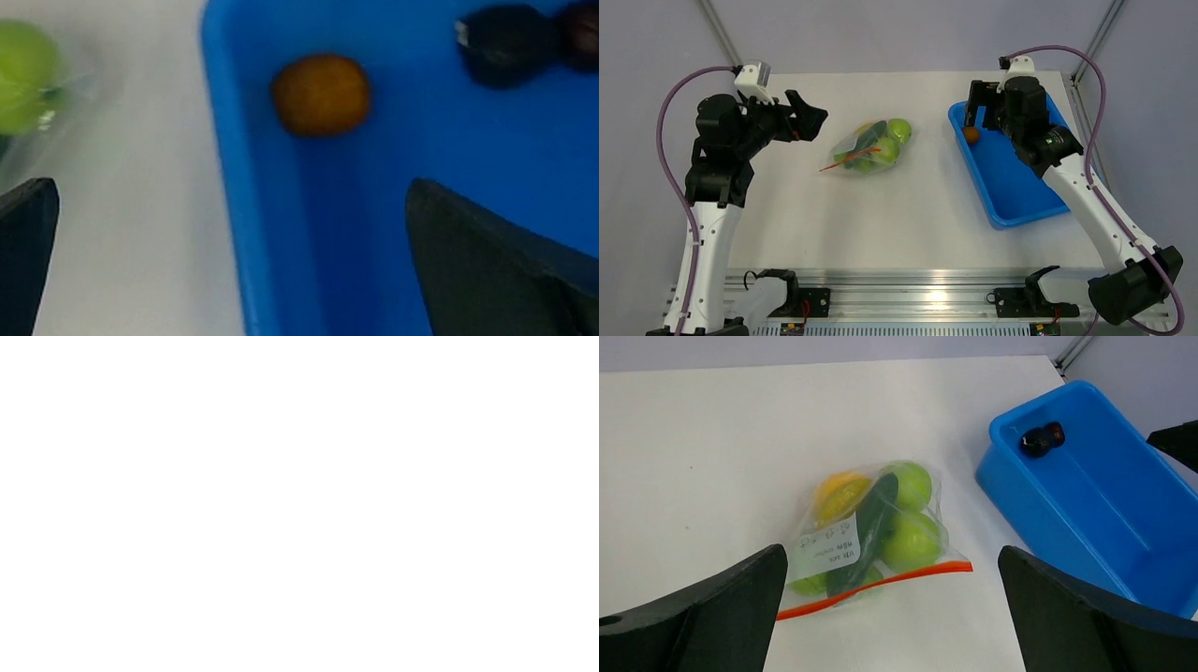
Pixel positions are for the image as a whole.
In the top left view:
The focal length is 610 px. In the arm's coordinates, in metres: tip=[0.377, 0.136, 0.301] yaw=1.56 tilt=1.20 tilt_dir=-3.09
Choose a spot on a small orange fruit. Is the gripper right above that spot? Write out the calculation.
Small orange fruit: pixel (321, 94)
Where the gripper would land: (300, 276)
Offset right in the picture: about 0.022 m
Offset up in the picture: about 0.111 m
Picture right, in the arm's axes = (cos(yaw), sin(yaw)) = (cos(1.56), sin(1.56)) = (0.011, 1.000)
Picture up, in the arm's axes = (-sin(yaw), cos(yaw)) = (-1.000, 0.011)
Move = offset right * picture right + offset up * picture up = 0.022 * (0.011, 1.000) + 0.111 * (-1.000, 0.011) = (-0.111, 0.023) m
Goal = tip + move = (0.377, 0.136) + (-0.111, 0.023) = (0.266, 0.159) m
Length of the move = sqrt((-0.111)^2 + 0.023^2) = 0.113 m
Lined up (within 0.02 m)? 0.113 >= 0.02, so no
